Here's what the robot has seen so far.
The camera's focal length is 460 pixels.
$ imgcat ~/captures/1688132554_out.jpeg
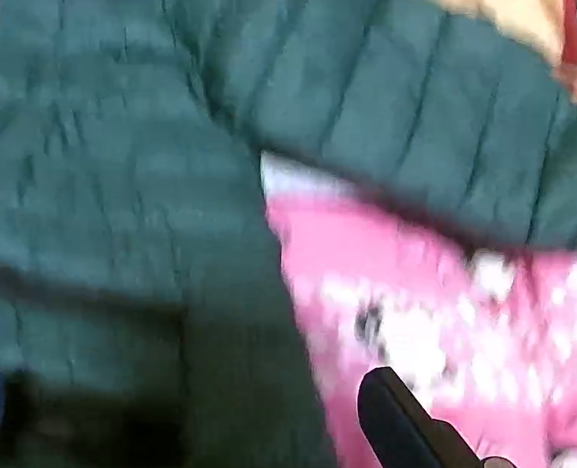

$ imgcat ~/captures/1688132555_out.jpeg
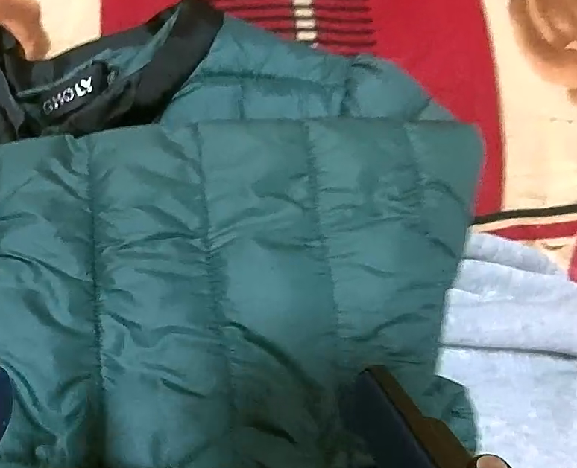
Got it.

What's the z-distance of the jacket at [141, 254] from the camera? About 0.180 metres.
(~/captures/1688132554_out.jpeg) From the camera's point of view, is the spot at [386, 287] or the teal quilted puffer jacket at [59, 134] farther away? The spot at [386, 287].
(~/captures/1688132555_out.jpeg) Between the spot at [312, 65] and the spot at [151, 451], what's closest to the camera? The spot at [151, 451].
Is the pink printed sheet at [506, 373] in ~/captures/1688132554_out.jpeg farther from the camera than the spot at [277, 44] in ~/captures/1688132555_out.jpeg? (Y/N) N.
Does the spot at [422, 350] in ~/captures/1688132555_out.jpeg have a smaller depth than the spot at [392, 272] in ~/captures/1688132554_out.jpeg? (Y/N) Y.
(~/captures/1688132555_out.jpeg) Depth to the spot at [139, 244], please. About 0.182 metres.
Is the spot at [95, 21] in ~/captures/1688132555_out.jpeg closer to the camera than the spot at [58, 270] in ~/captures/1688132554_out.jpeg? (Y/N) N.
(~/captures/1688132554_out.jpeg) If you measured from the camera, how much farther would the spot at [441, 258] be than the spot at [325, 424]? About 0.134 metres.
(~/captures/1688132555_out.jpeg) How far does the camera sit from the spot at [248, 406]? About 0.165 metres.
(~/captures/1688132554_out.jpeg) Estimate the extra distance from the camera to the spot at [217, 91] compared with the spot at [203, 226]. About 0.065 metres.
